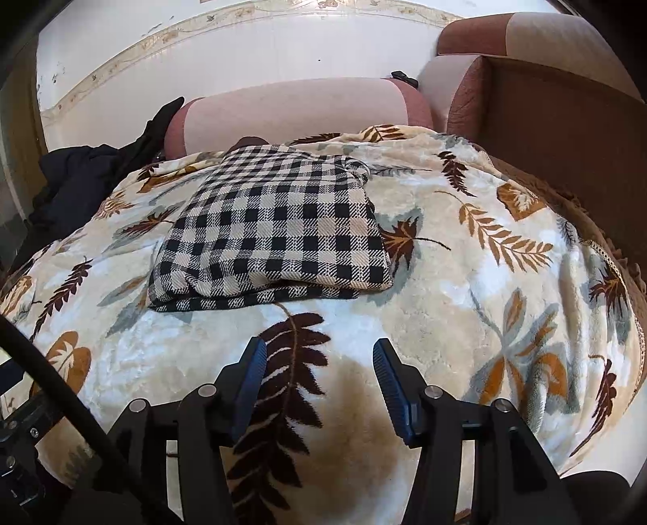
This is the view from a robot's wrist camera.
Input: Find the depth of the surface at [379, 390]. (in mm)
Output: 143 millimeters
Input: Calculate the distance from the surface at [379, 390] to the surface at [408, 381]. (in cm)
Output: 7.0 centimeters
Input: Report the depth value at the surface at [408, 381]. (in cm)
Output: 8.2 centimeters
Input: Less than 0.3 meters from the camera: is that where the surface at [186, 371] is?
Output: yes
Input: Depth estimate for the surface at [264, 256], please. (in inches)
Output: 7.7 inches
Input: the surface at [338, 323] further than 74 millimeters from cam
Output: yes
